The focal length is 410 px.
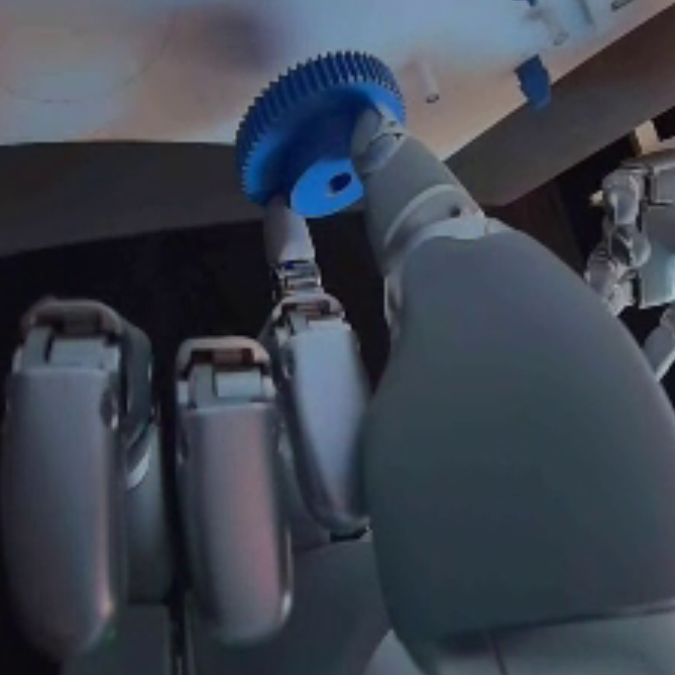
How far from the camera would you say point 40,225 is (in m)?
0.181

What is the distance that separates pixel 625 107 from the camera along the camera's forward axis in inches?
14.74

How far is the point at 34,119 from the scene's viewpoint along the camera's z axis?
0.386ft

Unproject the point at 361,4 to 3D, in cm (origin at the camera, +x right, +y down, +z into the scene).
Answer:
(0.7, -10.1, 13.5)

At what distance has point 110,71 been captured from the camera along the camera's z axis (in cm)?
11.7

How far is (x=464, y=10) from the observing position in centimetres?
15.4

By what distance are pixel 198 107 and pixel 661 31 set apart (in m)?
0.330

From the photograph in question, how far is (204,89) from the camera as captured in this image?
0.149 meters

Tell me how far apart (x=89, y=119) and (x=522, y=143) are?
15.35 inches

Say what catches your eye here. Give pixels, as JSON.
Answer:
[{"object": "gear", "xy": [319, 128]}]

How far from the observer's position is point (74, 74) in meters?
0.110

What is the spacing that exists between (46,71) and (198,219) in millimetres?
164

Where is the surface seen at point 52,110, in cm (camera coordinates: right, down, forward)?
(-10.4, -6.2, 11.9)

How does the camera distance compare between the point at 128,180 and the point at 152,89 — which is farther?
the point at 128,180

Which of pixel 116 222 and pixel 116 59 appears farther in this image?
pixel 116 222

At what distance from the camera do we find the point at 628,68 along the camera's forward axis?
0.267 metres

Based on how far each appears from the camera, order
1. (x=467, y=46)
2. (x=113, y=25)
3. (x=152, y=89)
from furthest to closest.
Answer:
(x=467, y=46) > (x=152, y=89) > (x=113, y=25)
